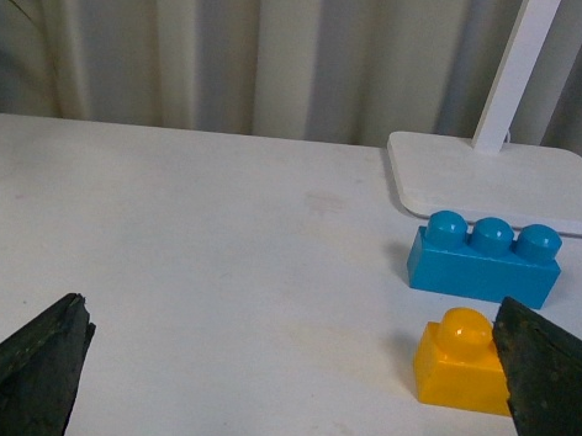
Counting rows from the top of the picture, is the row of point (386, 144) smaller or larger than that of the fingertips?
Smaller.

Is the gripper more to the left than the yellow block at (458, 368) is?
Yes.

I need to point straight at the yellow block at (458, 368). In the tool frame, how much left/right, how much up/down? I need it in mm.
right: 110, then down: 139

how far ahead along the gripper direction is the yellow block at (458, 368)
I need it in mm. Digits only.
114

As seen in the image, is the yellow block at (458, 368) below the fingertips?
Yes.

